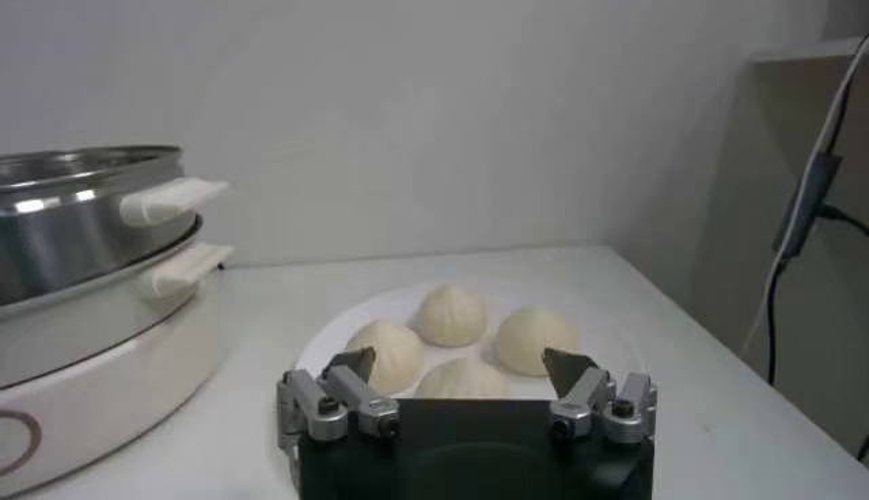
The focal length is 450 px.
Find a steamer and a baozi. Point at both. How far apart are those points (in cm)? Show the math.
Steamer: at (94, 218), depth: about 31.3 cm
Baozi: at (451, 315), depth: about 46.6 cm
Gap in the image plane: about 27.0 cm
Depth gap = 46.6 - 31.3 = 15.3 cm
Distance = sqrt(gap in the image plane^2 + depth gap^2) = sqrt(27.0^2 + 15.3^2) = 31.0 cm
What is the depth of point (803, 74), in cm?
64.6
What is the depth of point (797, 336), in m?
0.79
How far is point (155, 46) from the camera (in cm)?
62.4
